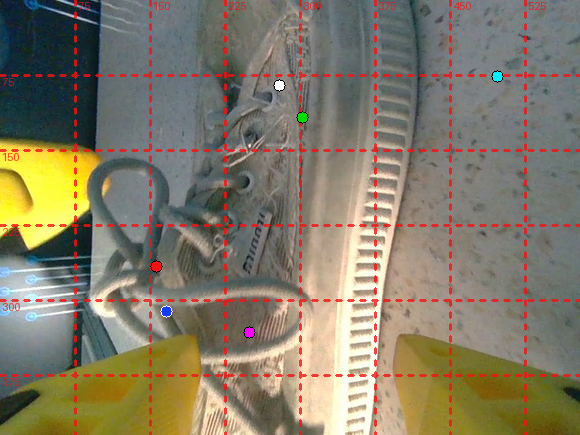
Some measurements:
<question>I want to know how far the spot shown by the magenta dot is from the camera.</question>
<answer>115 millimetres.</answer>
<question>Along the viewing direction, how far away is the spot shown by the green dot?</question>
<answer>112 millimetres.</answer>
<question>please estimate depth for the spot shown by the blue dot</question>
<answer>111 millimetres.</answer>
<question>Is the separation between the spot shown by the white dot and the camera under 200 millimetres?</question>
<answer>Yes.</answer>
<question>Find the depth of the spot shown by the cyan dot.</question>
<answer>107 millimetres.</answer>
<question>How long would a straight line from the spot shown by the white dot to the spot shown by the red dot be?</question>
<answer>72 millimetres.</answer>
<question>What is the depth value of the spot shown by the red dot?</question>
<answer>115 millimetres.</answer>
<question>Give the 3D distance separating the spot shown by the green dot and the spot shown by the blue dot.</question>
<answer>75 millimetres.</answer>
